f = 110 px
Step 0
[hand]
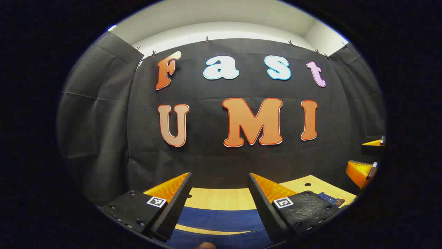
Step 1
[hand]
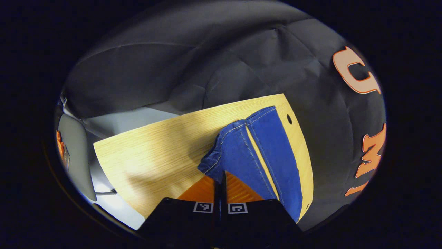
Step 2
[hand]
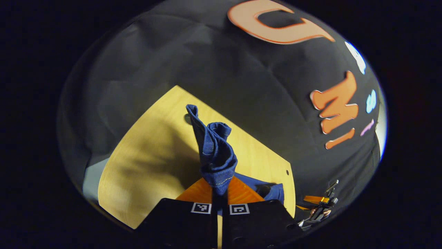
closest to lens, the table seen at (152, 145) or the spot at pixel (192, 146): The table seen at (152, 145).
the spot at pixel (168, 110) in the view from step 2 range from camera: 40.3 centimetres.
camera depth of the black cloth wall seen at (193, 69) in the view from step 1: 50.5 centimetres.
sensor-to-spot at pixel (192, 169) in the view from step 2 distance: 30.8 centimetres.
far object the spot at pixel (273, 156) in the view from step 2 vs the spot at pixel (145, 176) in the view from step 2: The spot at pixel (273, 156) in the view from step 2.
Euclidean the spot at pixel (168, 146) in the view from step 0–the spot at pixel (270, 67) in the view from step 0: 94.2 centimetres.
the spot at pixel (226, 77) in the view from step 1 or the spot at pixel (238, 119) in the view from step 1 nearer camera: The spot at pixel (238, 119) in the view from step 1.
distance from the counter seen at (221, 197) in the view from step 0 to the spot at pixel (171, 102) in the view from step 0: 81.6 centimetres.
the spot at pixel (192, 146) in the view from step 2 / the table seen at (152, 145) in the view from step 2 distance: 14.0 centimetres.
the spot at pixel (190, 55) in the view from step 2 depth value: 32.4 centimetres.
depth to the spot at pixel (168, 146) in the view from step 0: 70.8 centimetres.
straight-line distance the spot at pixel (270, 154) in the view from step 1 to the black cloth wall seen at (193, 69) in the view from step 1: 56.7 centimetres.
